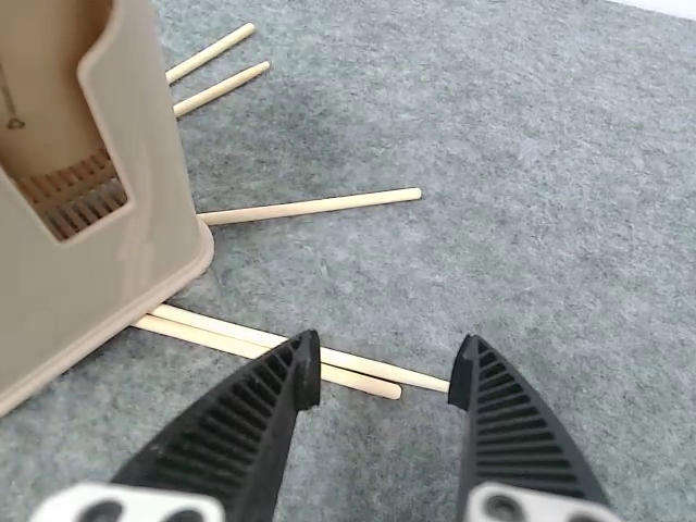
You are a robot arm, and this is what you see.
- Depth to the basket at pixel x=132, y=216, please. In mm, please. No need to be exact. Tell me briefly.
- It's about 154 mm away.
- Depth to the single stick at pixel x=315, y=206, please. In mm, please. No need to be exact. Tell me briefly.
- It's about 227 mm away.
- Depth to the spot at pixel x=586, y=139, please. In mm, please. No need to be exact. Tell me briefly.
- It's about 269 mm away.
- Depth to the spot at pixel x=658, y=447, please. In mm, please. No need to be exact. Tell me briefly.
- It's about 181 mm away.
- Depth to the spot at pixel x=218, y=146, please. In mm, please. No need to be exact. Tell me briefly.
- It's about 245 mm away.
